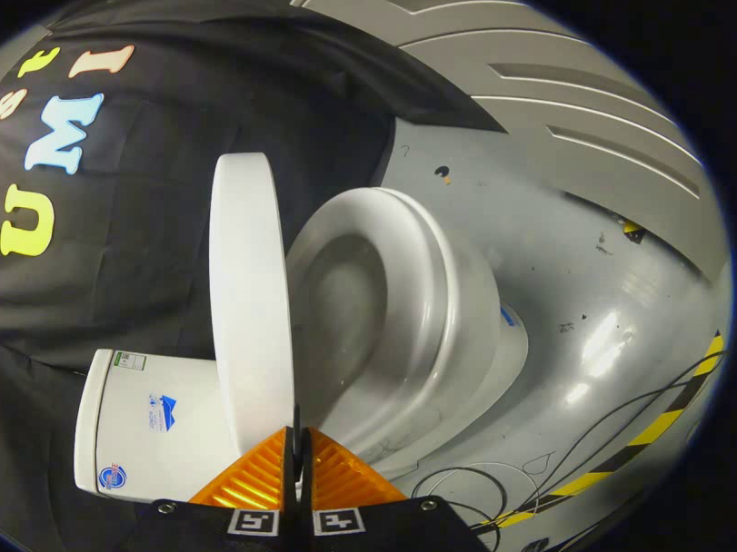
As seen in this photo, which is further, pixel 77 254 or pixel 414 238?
pixel 77 254

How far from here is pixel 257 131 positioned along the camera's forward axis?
0.84 metres

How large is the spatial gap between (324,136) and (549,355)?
0.99 metres

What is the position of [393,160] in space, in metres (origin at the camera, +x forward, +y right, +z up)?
(0.965, 0.106, 0.460)

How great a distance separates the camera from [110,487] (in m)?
0.18

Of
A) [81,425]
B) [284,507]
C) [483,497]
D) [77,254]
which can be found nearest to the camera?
[284,507]

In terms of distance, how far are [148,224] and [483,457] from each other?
1.20 metres

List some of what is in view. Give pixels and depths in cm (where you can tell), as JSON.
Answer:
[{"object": "white tank", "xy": [140, 422], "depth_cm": 31.3}, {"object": "toilet lid", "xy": [252, 304]}]

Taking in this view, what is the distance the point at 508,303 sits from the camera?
21.41 inches

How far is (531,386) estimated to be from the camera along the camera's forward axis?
452mm

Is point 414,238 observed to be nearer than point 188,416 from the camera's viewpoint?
Yes

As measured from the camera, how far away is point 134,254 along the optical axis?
2.619ft

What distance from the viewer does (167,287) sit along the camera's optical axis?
2.908 ft

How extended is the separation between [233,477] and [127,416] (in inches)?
17.30

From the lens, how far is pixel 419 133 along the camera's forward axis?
89.5 centimetres

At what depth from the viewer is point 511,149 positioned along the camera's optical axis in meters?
0.62

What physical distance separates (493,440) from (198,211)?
1.09 meters

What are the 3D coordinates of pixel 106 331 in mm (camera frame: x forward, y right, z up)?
(791, -983, -221)
